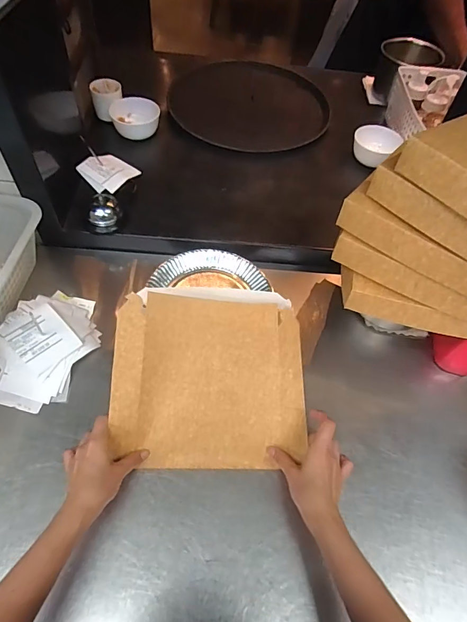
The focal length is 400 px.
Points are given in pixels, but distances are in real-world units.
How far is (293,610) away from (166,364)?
33.5cm

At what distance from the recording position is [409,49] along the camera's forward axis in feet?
3.42

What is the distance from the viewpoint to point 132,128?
2.834 ft

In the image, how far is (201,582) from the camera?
47.0 centimetres

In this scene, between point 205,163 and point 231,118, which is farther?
point 231,118

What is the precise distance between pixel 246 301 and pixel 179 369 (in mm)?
146

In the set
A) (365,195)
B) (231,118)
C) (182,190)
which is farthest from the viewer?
(231,118)

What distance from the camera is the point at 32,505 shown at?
0.50 meters

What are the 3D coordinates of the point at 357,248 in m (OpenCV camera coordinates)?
(0.166, -0.084, 0.529)

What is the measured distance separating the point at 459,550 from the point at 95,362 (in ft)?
1.84

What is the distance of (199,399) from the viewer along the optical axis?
56.8 centimetres

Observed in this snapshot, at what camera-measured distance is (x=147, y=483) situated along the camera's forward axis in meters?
0.53

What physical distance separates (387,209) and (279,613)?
497 millimetres

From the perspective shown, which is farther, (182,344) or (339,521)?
(182,344)

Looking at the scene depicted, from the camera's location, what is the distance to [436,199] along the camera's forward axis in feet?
1.46

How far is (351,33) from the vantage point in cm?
127.1

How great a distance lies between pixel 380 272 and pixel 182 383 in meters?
0.32

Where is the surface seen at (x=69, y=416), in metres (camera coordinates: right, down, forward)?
(-0.236, 0.152, 0.568)

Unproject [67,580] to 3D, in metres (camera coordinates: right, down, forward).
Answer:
(-0.194, 0.316, 0.462)

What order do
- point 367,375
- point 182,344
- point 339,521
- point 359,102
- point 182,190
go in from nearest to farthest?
point 339,521 < point 182,344 < point 367,375 < point 182,190 < point 359,102

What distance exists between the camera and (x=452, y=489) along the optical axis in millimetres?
549

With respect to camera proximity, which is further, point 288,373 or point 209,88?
point 209,88

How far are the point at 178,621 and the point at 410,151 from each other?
59.3 cm
